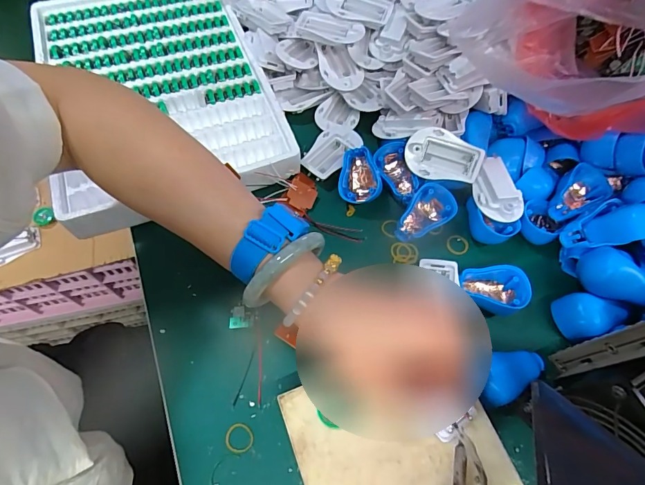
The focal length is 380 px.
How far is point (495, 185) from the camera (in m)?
0.40
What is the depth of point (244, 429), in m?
0.32
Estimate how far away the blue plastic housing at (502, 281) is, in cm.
38.0
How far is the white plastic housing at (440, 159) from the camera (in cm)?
42.5
